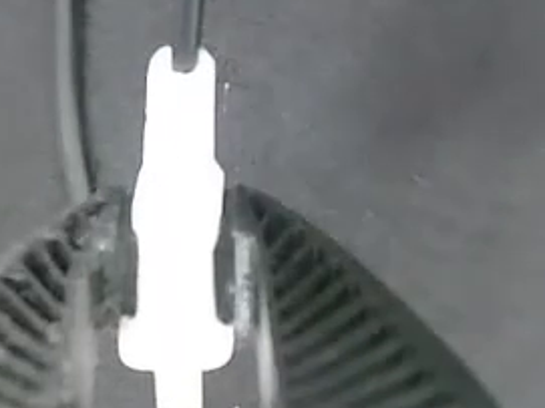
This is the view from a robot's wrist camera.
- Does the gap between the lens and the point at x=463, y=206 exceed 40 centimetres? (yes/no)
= No.
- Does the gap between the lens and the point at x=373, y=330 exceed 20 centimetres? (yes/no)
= No.
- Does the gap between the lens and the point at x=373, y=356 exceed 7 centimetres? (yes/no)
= Yes.
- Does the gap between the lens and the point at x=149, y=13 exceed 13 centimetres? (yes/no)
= Yes.
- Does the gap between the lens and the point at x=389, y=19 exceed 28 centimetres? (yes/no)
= No.
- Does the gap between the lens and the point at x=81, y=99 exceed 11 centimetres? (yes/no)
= Yes.
